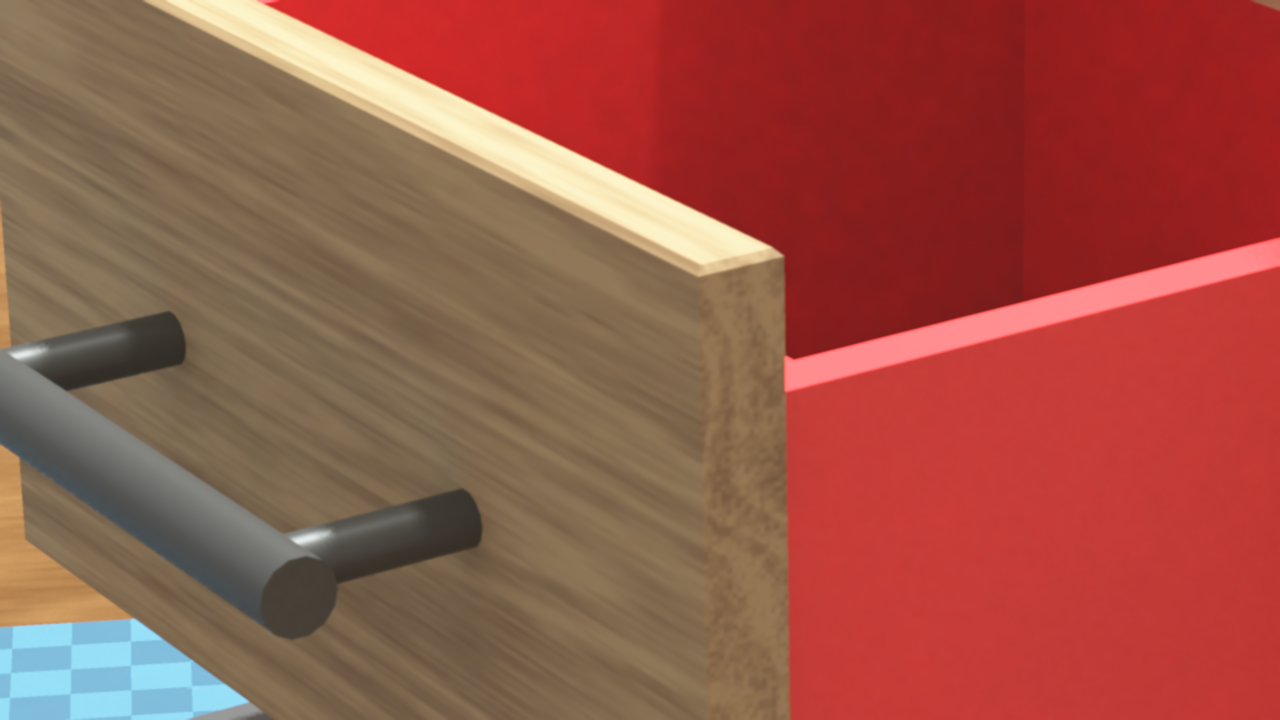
From the viewpoint of this photo, the spot at pixel (1003,209) is 818 mm away.
Along the camera's viewing axis, the spot at pixel (246,583) is 594 mm out.
In camera coordinates, the spot at pixel (360,649) has a depth of 651 mm.
For the spot at pixel (374,672) versus the spot at pixel (1202,197), closer to the camera is the spot at pixel (374,672).
The distance from the camera to the spot at pixel (132,541) is 709 mm.
